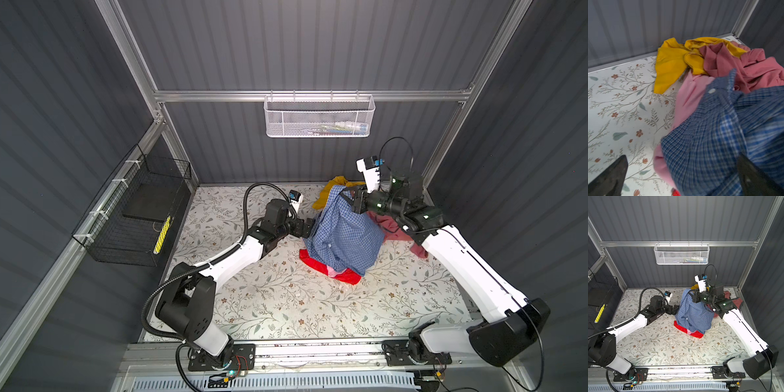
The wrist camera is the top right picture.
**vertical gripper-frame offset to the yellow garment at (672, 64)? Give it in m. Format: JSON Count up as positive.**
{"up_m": 0.014}

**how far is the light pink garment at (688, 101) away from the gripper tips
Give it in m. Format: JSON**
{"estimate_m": 0.163}

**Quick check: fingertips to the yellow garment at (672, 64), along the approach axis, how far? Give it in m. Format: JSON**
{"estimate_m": 0.317}

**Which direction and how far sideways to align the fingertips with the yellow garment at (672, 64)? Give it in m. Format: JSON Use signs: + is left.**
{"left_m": 0.026}

